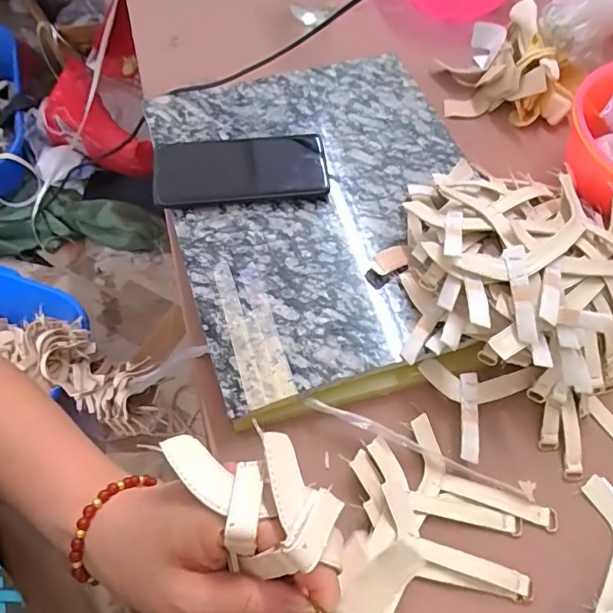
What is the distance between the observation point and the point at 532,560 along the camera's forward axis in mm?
363

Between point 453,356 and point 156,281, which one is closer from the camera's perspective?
point 453,356

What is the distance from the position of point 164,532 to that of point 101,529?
43 mm

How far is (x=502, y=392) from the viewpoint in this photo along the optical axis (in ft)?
1.30

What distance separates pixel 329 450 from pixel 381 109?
1.164 ft

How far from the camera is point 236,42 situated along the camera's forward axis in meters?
0.94

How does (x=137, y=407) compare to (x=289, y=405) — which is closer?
(x=289, y=405)

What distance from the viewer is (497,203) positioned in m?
0.41

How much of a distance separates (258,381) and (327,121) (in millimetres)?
286

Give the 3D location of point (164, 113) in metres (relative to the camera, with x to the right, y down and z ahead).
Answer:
(-0.145, -0.197, 0.498)

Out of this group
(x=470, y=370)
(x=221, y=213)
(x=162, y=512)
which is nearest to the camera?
(x=162, y=512)

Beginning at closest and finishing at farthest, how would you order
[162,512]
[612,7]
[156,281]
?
[162,512], [612,7], [156,281]

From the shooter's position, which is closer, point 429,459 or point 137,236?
point 429,459

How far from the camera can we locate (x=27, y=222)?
3.897ft

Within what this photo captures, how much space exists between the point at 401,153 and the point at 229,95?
0.19 meters

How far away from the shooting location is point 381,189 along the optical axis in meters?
0.47

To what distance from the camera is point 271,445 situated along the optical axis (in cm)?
22.3

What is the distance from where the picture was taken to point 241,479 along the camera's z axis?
22.0 cm

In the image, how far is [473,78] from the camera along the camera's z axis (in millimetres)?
588

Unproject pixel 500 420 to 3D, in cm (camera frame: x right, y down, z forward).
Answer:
(16.2, 9.5, 40.5)

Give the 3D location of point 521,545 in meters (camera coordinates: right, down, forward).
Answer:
(0.162, 0.180, 0.367)

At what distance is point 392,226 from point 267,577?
1.052 ft

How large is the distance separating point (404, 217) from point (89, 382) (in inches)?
27.64
